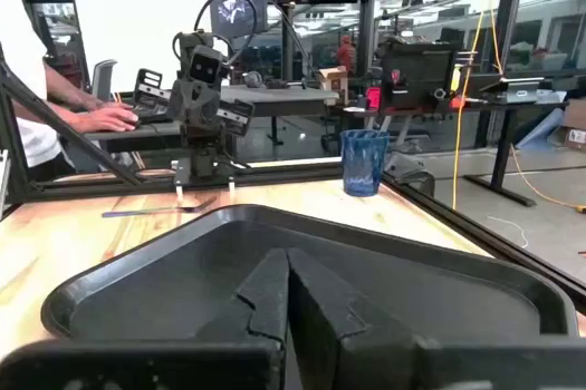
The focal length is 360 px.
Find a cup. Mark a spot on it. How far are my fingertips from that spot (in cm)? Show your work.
Where the fingertips would meet: pixel (288, 262), depth ~ 10.9 cm
Cup: pixel (365, 143), depth ~ 65.7 cm
Forward = object depth - fingertip depth = 65.7 - 10.9 = 54.8 cm
Right of the fingertips ~ 19.3 cm
Down from the fingertips ~ -12.4 cm
Distance = sqrt(forward**2 + right**2 + down**2) = sqrt(54.8**2 + 19.3**2 + (-12.4)**2) = 59.4 cm
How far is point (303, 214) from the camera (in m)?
0.561
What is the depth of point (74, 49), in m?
3.317
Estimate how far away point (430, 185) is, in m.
0.691
